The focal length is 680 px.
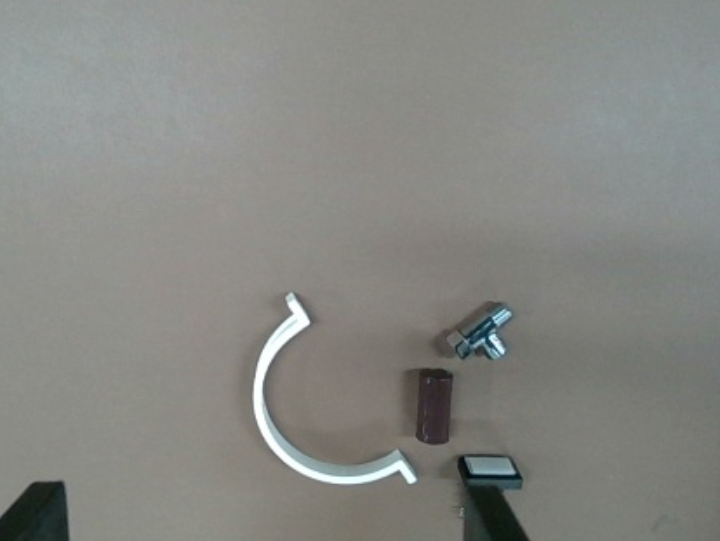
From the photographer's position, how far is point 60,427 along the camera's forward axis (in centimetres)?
58.7

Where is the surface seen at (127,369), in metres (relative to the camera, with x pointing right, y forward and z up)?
(-0.207, 0.585, -0.088)

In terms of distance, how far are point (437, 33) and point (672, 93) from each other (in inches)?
8.15

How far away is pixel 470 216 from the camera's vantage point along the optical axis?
1.938 feet

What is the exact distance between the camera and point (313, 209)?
1.893 ft

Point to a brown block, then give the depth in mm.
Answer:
[437, 404], 588 mm

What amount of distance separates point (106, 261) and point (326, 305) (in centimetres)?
19.4

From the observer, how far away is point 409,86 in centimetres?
56.7

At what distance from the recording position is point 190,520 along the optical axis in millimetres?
613

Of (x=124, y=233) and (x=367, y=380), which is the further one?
(x=367, y=380)

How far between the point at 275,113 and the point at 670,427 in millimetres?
457

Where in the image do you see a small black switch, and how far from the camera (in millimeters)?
(493, 472), 602 millimeters

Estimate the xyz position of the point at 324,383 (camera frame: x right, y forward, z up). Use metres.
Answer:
(-0.033, 0.603, -0.101)

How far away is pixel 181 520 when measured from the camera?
61.3 centimetres

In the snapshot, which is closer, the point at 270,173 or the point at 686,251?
the point at 270,173

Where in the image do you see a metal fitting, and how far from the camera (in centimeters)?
(486, 333), 59.0 centimeters

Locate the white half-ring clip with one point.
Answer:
[266, 411]

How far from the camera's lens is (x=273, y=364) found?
0.596 metres

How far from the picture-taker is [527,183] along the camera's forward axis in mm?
590

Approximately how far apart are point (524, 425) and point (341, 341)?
18.5cm
